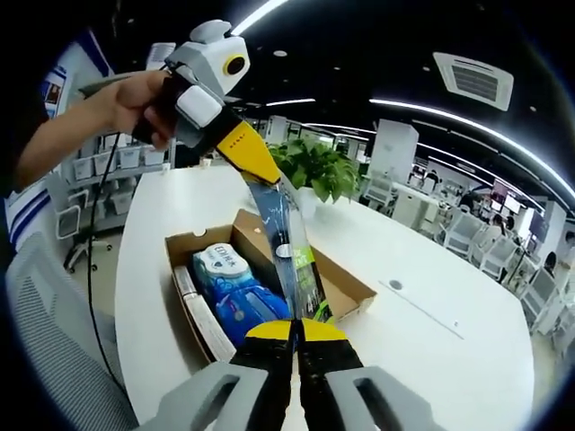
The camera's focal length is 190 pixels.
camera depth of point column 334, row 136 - 529 cm
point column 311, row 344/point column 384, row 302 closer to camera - point column 311, row 344
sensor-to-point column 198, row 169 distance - 135 cm
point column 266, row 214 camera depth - 12 cm
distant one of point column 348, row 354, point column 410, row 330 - point column 410, row 330
